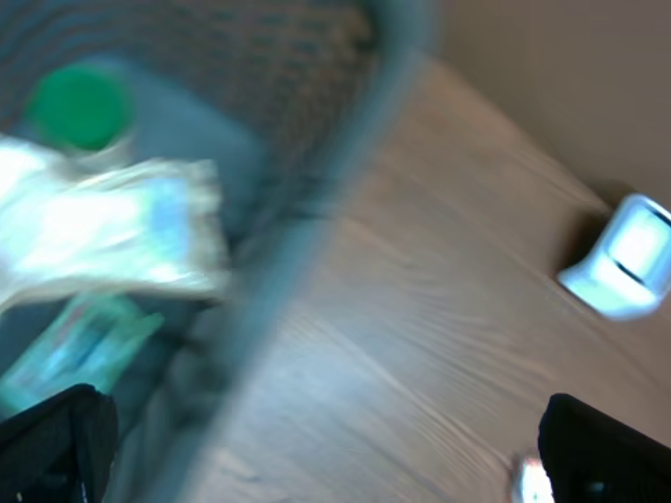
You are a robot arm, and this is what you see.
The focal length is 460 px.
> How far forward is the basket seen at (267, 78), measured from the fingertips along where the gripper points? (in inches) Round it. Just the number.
14
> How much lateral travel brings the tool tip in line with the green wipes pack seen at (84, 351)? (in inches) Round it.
8 to the left
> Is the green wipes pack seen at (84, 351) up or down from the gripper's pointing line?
down
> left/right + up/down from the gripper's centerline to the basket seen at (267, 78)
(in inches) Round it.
2 to the left and 1 up
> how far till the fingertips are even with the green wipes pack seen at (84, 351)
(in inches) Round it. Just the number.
9
